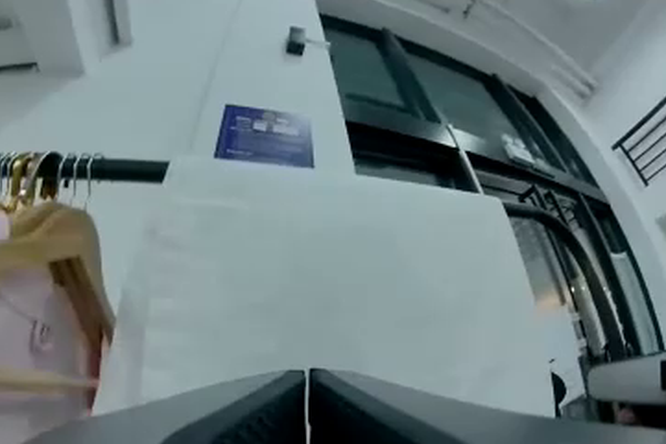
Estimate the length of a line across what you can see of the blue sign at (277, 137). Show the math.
Physical span ~ 29.4 cm
Edges: (220, 131), (312, 141)
Span in pixels = sqrt((312 - 220)**2 + (141 - 131)**2) = 93 px
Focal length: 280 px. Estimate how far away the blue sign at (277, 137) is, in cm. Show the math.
Depth = focal length * physical span / span in pixels = 280 * 29.4 / 93 = 88.5 cm
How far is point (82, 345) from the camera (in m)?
0.23
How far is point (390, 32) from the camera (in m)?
2.60
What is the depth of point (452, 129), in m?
1.71
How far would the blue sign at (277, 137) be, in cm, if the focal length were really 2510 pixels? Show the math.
Depth = focal length * physical span / span in pixels = 2510 * 29.4 / 93 = 793.5 cm
